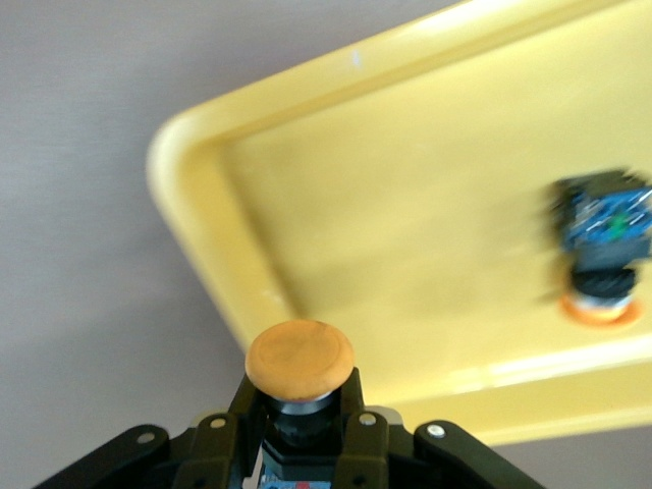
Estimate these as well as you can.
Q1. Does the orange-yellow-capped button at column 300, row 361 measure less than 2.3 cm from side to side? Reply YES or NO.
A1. NO.

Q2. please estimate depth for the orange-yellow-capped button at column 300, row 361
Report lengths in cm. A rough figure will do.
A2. 14 cm.

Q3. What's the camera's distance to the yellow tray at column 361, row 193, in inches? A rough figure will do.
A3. 8 in.

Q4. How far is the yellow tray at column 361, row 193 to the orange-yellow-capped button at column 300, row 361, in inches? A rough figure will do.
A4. 4 in.

